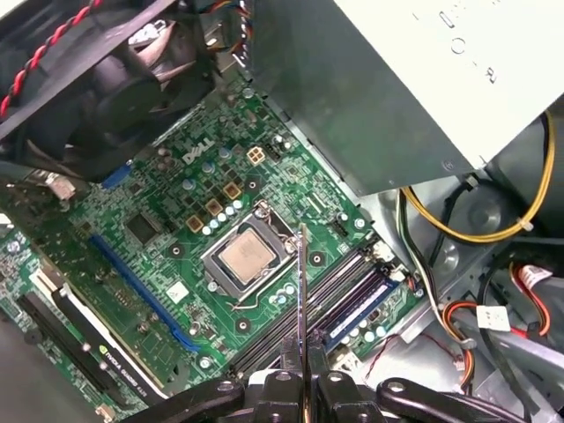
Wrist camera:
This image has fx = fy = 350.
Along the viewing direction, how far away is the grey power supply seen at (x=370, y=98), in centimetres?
around 15.8 centimetres
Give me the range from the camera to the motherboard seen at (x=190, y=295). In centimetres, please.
around 26.0 centimetres
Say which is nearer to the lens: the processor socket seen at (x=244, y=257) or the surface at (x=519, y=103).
the surface at (x=519, y=103)
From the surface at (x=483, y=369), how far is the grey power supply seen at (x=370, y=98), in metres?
around 0.215 metres
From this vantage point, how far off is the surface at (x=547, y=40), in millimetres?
around 134 millimetres
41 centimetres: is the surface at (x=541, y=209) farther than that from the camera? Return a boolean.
false
